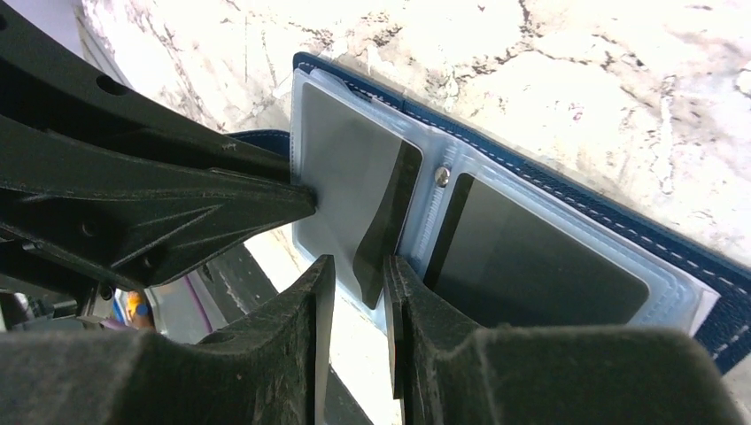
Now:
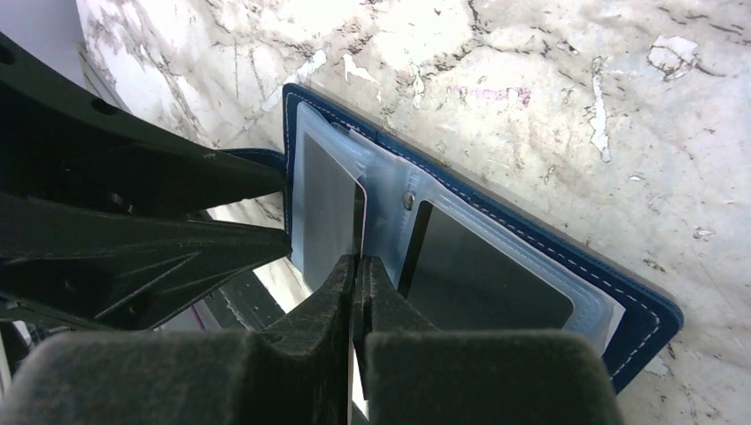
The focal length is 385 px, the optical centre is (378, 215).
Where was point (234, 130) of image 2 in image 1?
[241, 115]
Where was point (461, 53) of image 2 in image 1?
[505, 56]
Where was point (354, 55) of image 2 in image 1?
[380, 47]
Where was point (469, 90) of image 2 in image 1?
[511, 98]
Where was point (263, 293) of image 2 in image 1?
[265, 282]
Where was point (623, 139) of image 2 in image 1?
[690, 170]
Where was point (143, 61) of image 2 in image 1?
[144, 32]
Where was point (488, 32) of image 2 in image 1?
[540, 35]
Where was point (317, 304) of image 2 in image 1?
on the gripper
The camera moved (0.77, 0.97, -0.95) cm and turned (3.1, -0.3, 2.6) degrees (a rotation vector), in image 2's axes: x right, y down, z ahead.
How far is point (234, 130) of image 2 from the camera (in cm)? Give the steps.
In image 1: (241, 115)
Lens distortion: small
Without the rotation = (241, 115) rotated by (-3.1, 0.3, -2.6) degrees = (241, 143)
Disparity in y = 143 - 130 = 13 px
Pixels from centre = 143 - 215 = -72 px
Depth = (focal length × move down - pixels from centre × move ahead) / disparity = (385 × 0.97 - (-72) × (-0.95)) / 13 = (373.45 - 68.4) / 13 = 305.05 / 13 = 23.5 cm
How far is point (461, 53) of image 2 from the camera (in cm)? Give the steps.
In image 1: (505, 56)
Lens distortion: small
Without the rotation = (505, 56) rotated by (-3.1, 0.3, -2.6) degrees = (498, 74)
Disparity in x = 498 - 461 = 37 px
Pixels from centre = 498 - 378 = 120 px
Depth = (focal length × move right - pixels from centre × move ahead) / disparity = (385 × 0.77 - 120 × (-0.95)) / 37 = (296.45 - (-114)) / 37 = 410.45 / 37 = 11.1 cm
